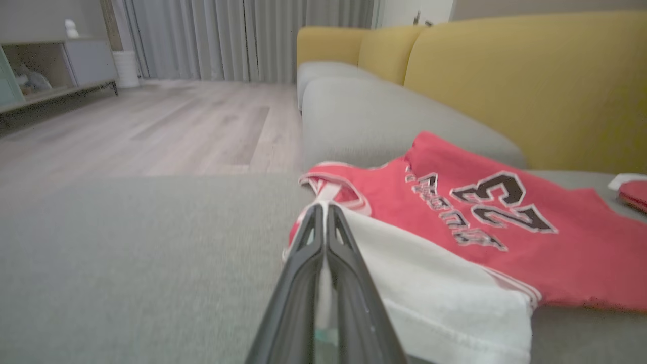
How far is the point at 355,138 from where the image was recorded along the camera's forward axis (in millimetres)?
585

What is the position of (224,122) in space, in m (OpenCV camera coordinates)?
(-0.689, -0.491, 1.718)

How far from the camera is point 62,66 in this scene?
1681 millimetres

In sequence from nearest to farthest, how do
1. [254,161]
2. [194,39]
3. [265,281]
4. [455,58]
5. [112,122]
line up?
1. [265,281]
2. [455,58]
3. [254,161]
4. [112,122]
5. [194,39]

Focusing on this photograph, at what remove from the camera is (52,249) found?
21.0cm

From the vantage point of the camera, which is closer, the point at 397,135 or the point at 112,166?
the point at 397,135

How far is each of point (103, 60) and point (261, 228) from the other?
2762mm

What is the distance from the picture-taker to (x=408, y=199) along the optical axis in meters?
0.26

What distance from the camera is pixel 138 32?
110.99 inches

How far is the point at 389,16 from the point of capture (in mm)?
2483

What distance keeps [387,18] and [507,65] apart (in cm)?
230.1

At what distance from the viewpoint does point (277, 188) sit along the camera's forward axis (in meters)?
0.32

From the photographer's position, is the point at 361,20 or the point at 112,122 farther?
the point at 361,20

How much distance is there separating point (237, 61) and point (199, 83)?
56.0 centimetres

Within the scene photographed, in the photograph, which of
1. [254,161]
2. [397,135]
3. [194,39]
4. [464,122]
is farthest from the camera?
[194,39]

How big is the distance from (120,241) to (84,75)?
2.50m

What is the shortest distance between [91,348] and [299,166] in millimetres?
1081

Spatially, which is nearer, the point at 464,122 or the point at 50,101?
the point at 464,122

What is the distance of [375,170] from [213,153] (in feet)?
3.67

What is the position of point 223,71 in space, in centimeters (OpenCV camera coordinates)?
(-128.1, -156.7, 314.2)

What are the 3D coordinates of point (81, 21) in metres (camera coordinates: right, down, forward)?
(-2.217, -1.573, 2.107)

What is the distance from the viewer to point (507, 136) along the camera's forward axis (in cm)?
73.6

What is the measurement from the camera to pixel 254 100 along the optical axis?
2343 millimetres
